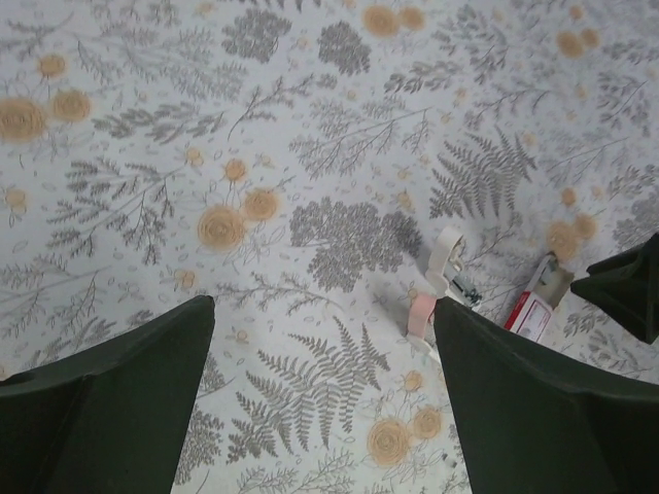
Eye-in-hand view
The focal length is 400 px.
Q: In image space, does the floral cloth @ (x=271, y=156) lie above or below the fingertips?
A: above
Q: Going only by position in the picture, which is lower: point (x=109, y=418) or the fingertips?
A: point (x=109, y=418)
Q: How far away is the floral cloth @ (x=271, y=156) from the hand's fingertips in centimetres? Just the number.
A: 25.2
